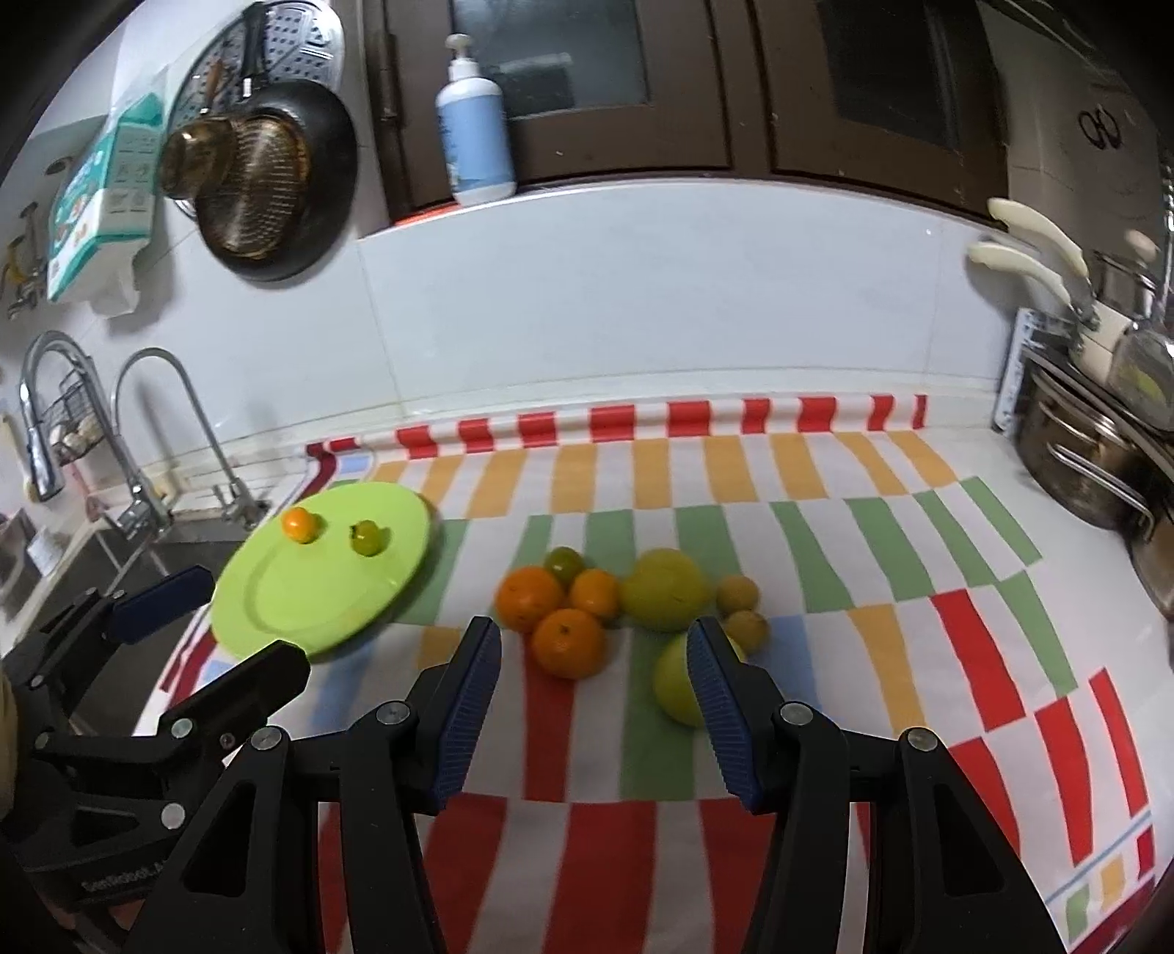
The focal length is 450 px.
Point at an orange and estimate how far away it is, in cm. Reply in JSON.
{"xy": [569, 643], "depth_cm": 22.9}
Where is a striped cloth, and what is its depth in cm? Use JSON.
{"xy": [596, 829], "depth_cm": 17.3}
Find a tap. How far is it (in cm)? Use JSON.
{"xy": [242, 508], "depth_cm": 42.4}
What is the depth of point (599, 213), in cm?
33.3
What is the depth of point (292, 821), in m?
0.048
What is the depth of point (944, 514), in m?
0.303
